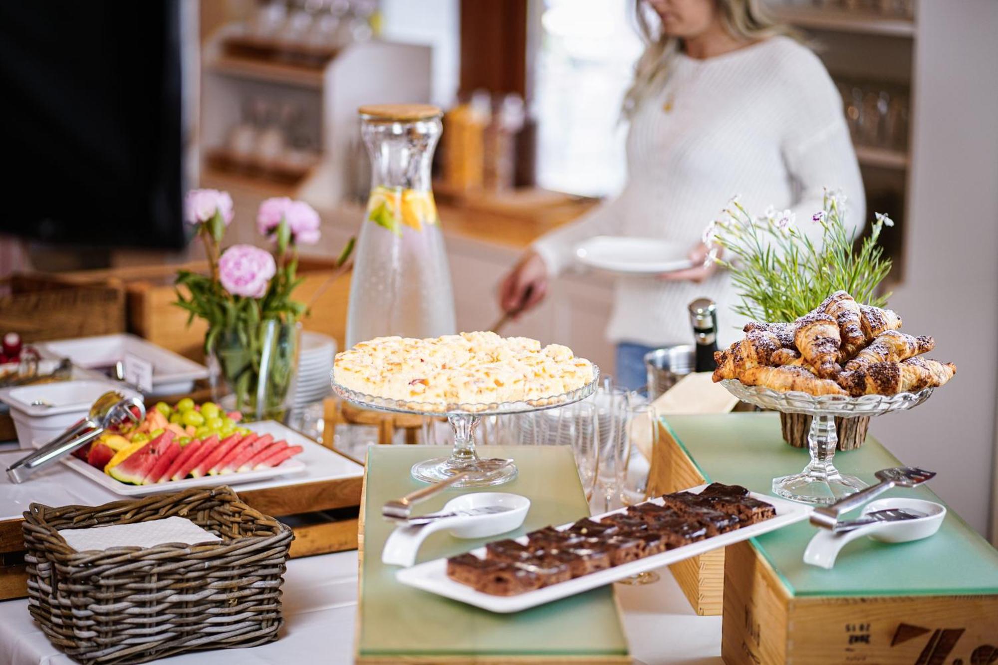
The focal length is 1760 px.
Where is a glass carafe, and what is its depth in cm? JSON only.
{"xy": [400, 232], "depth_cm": 252.8}
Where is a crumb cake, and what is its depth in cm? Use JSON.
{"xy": [461, 368], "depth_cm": 197.2}
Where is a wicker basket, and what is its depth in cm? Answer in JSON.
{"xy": [156, 579], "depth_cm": 189.5}
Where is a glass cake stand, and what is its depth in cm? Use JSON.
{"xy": [466, 432], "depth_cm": 202.6}
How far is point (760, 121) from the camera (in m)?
2.997
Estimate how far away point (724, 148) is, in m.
3.040
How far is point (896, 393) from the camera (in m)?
1.850
